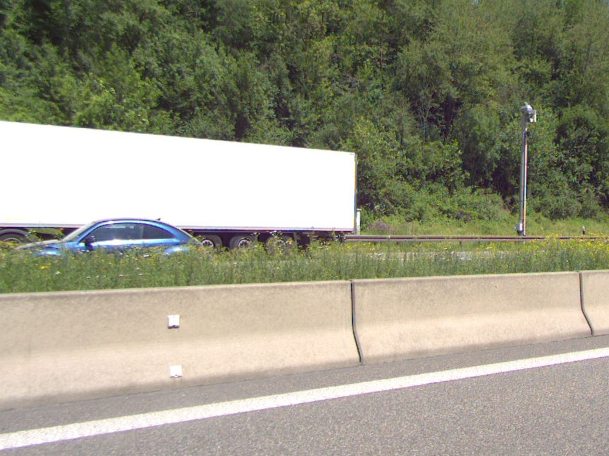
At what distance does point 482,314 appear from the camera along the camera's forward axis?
6763 millimetres

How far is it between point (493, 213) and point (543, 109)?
14225 mm

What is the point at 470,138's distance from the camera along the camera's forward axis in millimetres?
42339

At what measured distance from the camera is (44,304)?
4.99m

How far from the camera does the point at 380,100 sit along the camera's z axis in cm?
4246

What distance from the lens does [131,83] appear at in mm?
34991

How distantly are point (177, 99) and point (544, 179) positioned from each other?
96.3 feet

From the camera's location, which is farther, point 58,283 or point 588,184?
point 588,184

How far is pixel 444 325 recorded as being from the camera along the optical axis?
255 inches

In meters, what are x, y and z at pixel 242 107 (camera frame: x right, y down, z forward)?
(-3.59, -6.90, 34.91)

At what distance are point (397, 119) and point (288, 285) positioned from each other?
35.7m

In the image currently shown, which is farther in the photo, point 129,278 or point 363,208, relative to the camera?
point 363,208

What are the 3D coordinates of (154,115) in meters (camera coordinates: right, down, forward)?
(-8.20, -6.04, 33.33)

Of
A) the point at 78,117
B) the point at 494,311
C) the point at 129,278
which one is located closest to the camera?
the point at 129,278

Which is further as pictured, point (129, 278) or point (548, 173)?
point (548, 173)

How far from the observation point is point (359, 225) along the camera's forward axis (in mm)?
22636

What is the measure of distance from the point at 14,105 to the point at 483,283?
105 feet

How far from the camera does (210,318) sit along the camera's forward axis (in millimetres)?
5465

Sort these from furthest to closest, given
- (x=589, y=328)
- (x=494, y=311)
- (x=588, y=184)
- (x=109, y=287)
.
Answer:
(x=588, y=184) → (x=589, y=328) → (x=494, y=311) → (x=109, y=287)

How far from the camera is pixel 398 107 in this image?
131 feet

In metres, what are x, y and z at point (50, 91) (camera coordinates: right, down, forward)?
(-13.78, -7.19, 33.66)

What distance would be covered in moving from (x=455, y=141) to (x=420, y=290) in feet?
130

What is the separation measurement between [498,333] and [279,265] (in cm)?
270
